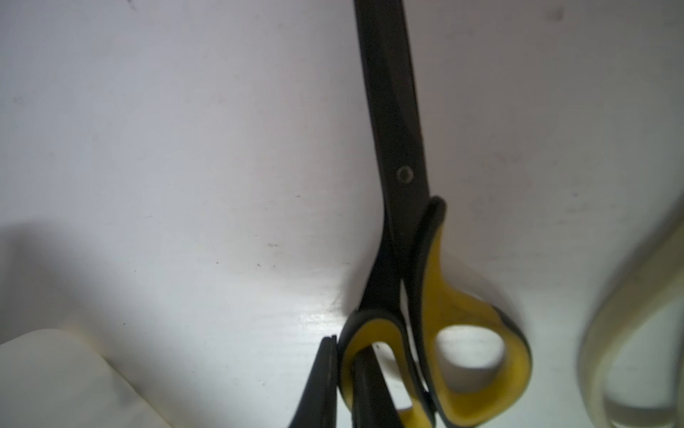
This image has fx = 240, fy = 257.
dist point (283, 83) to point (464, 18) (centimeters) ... 5.9
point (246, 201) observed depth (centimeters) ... 10.1
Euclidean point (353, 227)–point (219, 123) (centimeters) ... 6.5
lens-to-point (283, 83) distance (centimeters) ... 8.5
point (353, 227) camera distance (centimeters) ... 9.3
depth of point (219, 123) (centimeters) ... 9.5
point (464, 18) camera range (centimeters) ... 7.0
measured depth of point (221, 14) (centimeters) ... 8.5
